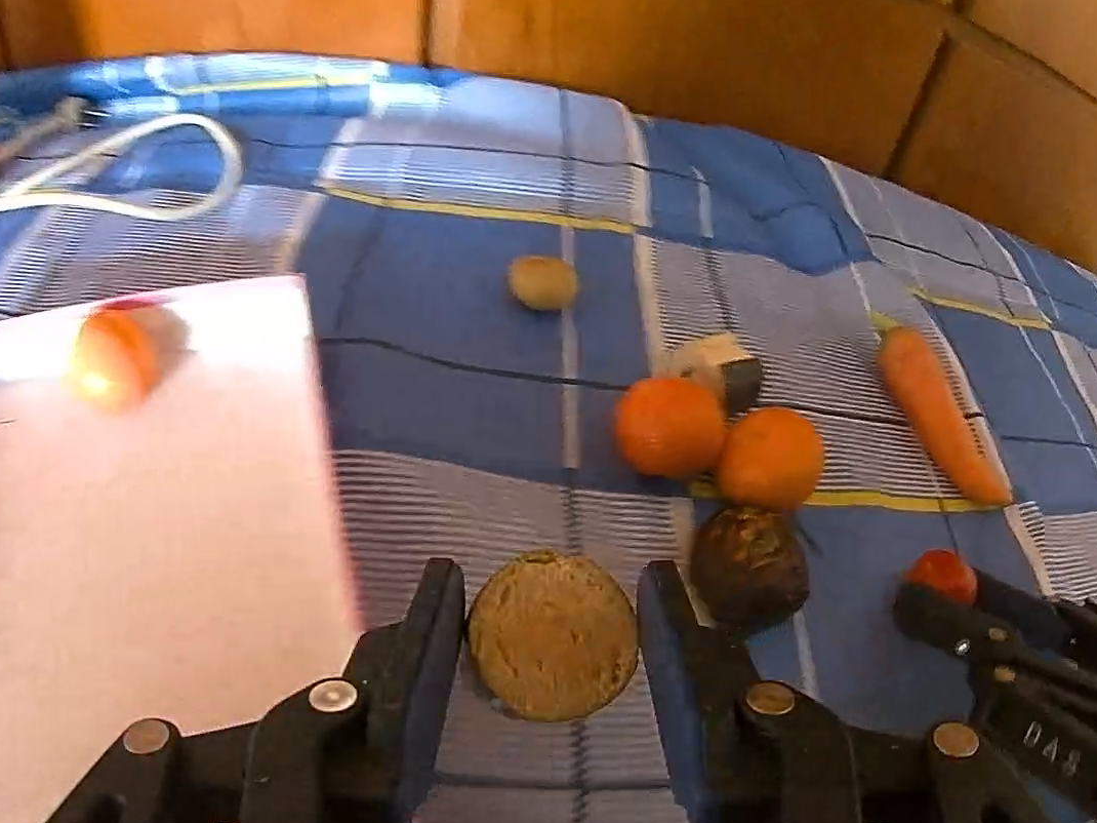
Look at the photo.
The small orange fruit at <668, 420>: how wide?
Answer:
It measures about 1.6 inches.
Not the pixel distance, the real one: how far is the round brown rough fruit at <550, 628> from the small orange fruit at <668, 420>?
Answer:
Estimated: 4.7 inches.
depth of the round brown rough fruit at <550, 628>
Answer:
Approximately 4.3 inches.
